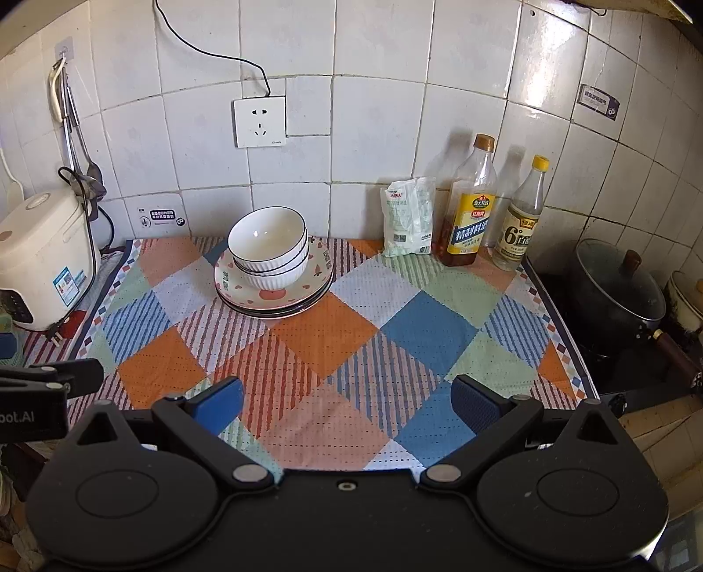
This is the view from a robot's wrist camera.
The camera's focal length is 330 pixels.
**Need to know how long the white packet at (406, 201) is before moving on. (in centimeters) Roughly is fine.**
About 14 centimeters

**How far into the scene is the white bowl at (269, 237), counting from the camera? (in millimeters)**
About 485 millimeters

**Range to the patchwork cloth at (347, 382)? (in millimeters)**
About 436 millimeters

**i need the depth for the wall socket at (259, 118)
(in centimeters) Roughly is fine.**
About 47 centimeters

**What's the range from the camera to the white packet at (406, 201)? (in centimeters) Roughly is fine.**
About 56 centimeters

